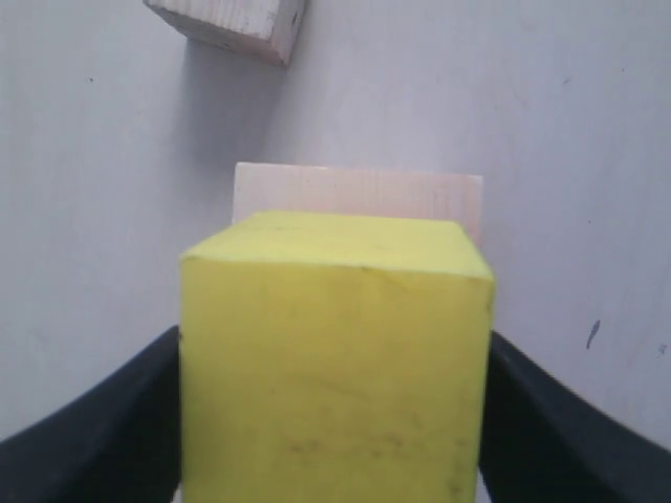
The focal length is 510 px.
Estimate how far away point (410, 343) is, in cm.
8.5
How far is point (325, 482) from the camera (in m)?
0.09
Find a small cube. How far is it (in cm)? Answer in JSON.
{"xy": [259, 28], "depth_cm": 18.7}
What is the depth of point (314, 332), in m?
0.09
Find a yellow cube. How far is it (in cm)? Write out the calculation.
Location: (337, 329)
Edges: (181, 357), (485, 357)
Span in pixels = 485 − 181 = 304 px
Actual span ≈ 5.1 cm
Depth = focal length × actual span ÷ span in pixels = 510 × 5.1 ÷ 304 = 8.6 cm
